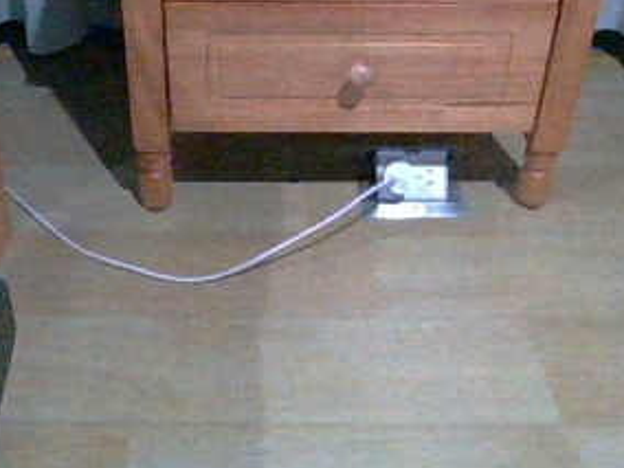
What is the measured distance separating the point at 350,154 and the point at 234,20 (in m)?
0.306

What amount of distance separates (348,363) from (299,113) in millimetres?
243

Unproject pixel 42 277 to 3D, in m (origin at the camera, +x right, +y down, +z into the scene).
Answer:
(-0.265, 0.042, 0.865)

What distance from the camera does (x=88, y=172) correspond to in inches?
39.52

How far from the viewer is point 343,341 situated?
2.673 ft

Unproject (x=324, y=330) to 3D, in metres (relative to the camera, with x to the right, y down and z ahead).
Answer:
(0.010, 0.087, 0.824)

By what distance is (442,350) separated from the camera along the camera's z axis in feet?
2.656

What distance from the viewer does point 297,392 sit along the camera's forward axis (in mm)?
768

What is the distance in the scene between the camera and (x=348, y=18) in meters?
0.794

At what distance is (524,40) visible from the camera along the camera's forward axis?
0.820 m

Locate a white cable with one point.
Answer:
(185, 280)

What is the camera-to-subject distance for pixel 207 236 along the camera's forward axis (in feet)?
3.027

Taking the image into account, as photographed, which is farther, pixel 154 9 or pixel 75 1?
pixel 75 1

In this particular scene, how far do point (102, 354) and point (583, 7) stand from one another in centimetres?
53.8

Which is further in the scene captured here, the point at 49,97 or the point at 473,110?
the point at 49,97

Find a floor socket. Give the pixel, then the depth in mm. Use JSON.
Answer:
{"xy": [418, 185], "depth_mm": 977}

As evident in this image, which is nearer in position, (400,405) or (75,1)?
(400,405)

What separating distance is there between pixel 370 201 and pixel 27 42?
553 millimetres

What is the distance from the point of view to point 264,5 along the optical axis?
782 mm
